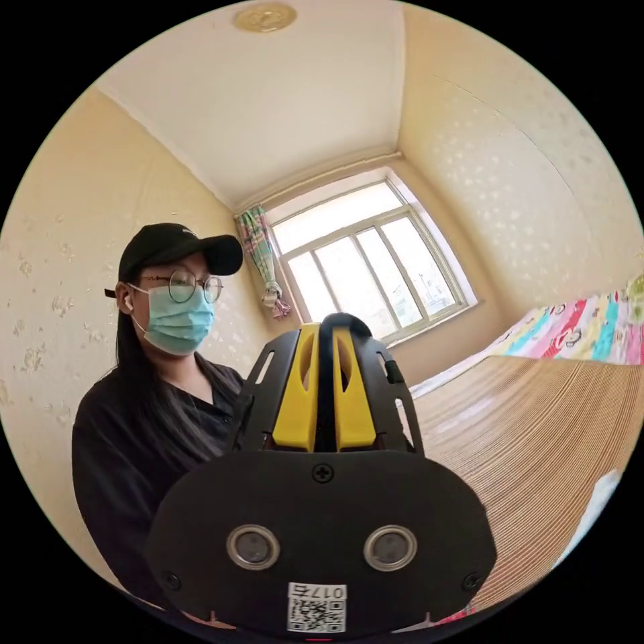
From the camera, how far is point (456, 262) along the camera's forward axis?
1578mm

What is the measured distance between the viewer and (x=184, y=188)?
108.7 cm

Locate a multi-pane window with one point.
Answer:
[369, 268]

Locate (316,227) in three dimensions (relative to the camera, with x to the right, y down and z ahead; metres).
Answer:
(-0.070, -1.195, 2.012)

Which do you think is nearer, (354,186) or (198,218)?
(198,218)

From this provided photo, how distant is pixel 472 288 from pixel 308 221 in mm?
1983

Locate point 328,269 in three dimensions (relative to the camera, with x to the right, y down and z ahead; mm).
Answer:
(59, -638, 1946)

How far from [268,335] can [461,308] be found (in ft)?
6.49

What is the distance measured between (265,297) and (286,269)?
1.498 ft

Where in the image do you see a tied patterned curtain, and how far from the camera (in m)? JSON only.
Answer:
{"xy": [261, 255], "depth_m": 1.810}

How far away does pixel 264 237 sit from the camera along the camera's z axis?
181.2 centimetres

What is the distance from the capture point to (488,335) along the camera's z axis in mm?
1472

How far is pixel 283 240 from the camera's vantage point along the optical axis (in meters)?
2.08

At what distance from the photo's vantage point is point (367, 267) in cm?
187.5

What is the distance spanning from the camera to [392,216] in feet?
6.06

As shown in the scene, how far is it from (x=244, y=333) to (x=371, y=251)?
1.51m

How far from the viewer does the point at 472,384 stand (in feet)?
2.69
